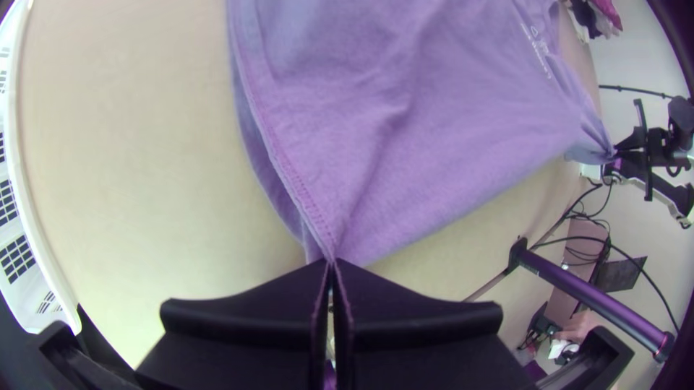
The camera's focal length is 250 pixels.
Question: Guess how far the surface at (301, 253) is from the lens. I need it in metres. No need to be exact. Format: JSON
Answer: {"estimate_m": 0.22}

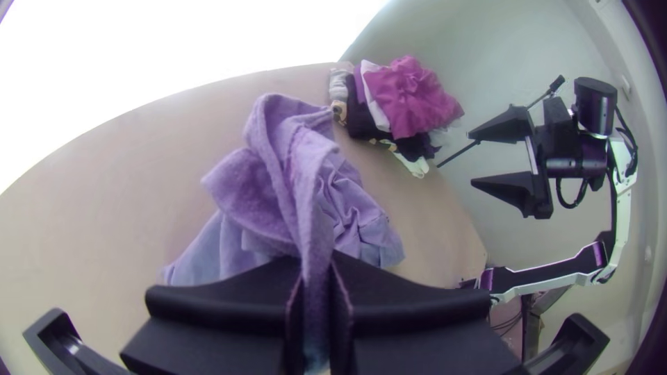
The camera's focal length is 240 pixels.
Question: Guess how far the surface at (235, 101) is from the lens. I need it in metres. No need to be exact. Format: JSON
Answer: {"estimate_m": 0.38}

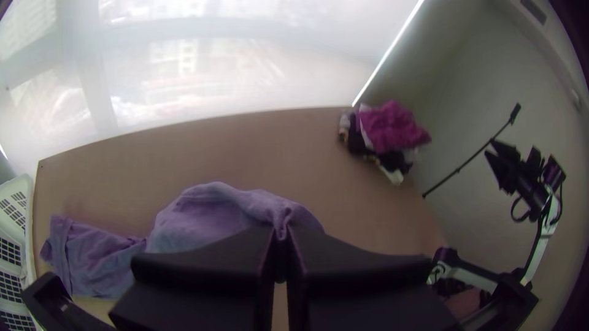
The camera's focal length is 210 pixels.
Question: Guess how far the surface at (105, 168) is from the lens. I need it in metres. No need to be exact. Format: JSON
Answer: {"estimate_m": 0.38}

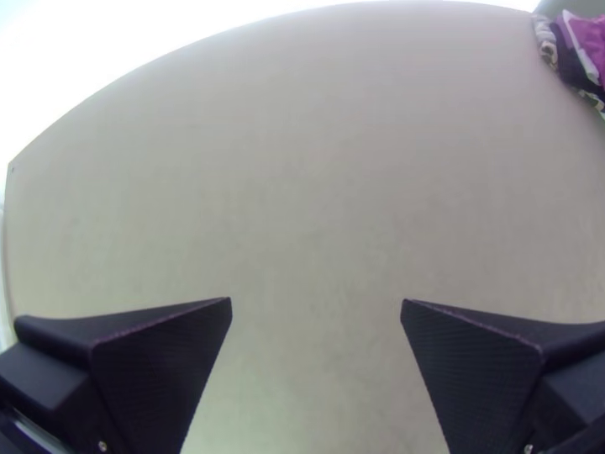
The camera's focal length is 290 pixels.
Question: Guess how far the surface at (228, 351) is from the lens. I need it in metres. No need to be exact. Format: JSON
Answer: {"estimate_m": 0.23}

